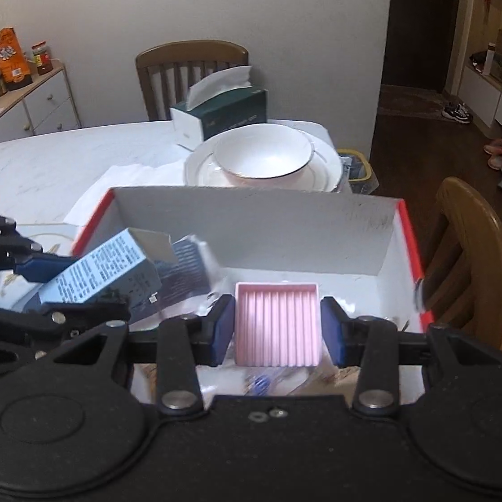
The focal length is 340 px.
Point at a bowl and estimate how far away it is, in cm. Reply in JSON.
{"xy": [262, 150], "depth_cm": 40.7}
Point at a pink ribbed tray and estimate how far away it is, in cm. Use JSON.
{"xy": [277, 326], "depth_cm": 14.6}
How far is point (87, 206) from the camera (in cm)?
44.0
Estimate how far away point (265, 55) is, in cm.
111.5
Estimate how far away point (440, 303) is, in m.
0.47
